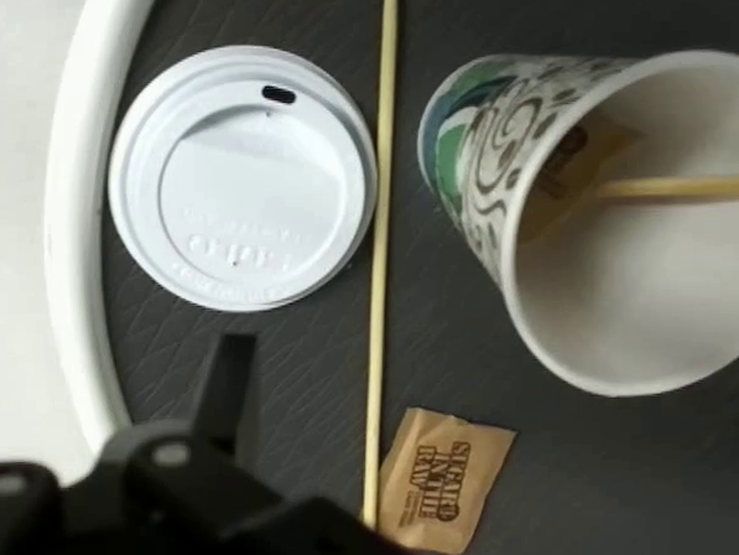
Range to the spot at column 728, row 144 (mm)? Its depth is about 245 millimetres.
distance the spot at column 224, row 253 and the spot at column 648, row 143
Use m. Just about 0.136 metres.
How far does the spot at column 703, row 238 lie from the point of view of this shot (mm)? Roughly 263 millimetres from the viewpoint.
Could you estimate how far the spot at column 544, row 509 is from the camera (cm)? Approximately 38.9 centimetres.
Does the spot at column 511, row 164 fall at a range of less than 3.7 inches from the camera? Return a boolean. false
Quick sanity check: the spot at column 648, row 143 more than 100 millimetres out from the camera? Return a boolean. true
